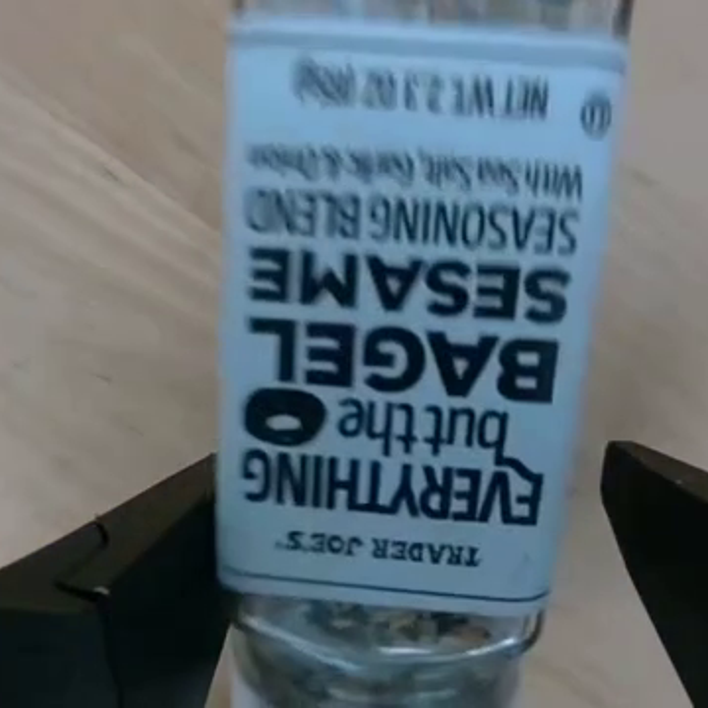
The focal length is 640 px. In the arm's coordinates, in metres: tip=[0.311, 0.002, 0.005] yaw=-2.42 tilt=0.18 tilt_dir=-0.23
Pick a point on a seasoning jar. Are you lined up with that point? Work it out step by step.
Seasoning jar: at (331, 651)
Where the gripper would land: (428, 466)
Error right in the image ≈ -0.011 m
Error up in the image ≈ -0.013 m
Image right, in the arm's axes = (cos(yaw), sin(yaw)) = (cos(-2.42), sin(-2.42)) = (-0.751, -0.661)
Image up, in the arm's axes = (-sin(yaw), cos(yaw)) = (0.661, -0.751)
Move = error right × image right + error up × image up = -0.011 × (-0.751, -0.661) + (-0.013) × (0.661, -0.751) = (0.000, 0.017) m
Target = tip + move = (0.311, 0.002) + (0.000, 0.017) = (0.311, 0.019) m
Length of the move = √(0.000² + 0.017²) = 0.017 m
Lined up (within 0.02 m)? 0.017 < 0.02, so yes
